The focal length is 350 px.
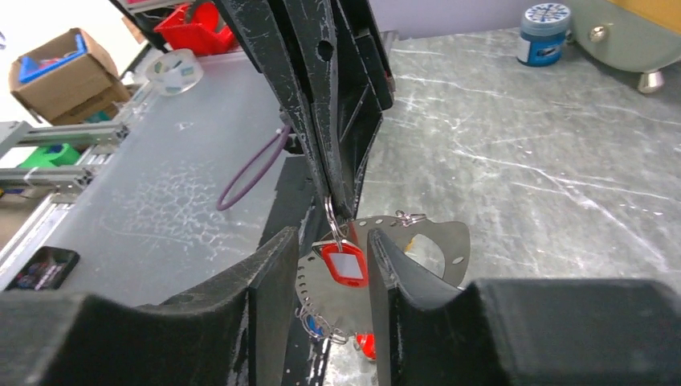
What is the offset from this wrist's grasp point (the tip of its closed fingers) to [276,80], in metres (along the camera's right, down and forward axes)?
(-0.029, -0.074, 0.025)

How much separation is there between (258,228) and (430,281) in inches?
15.80

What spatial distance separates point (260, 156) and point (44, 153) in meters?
0.530

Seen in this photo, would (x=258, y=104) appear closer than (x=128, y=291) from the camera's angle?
No

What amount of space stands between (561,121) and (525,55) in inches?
5.51

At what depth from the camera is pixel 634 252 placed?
340 mm

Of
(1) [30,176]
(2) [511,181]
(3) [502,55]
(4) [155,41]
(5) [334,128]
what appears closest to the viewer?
(5) [334,128]

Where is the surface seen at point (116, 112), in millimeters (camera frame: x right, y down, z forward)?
(-608, -206, 910)

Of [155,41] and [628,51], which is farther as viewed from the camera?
[155,41]

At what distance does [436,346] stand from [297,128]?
0.142 meters

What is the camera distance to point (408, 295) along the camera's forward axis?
0.073 m

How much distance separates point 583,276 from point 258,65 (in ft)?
1.151

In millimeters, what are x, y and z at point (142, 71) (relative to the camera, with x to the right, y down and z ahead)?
(-1559, -915, 2636)

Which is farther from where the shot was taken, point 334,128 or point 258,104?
point 258,104

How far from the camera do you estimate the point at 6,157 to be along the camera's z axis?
0.762 m

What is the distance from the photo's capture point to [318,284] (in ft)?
0.609

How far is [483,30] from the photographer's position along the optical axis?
65.2 cm

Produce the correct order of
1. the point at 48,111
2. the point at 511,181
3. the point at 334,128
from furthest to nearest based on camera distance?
the point at 48,111 → the point at 511,181 → the point at 334,128

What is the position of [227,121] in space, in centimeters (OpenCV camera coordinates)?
(-21.8, -12.7, 63.7)

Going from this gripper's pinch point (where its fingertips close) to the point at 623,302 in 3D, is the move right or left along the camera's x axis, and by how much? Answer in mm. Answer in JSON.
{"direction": "right", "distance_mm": 32}

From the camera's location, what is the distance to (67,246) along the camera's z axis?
0.528 m

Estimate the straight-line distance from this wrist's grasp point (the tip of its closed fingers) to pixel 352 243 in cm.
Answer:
2.9

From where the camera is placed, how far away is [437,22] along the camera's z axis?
662mm

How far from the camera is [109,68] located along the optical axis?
89.0 cm

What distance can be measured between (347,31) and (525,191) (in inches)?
12.65

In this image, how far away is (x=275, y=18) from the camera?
0.543 feet

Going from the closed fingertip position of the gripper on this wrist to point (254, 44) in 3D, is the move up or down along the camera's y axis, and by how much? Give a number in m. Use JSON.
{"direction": "up", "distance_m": 0.091}
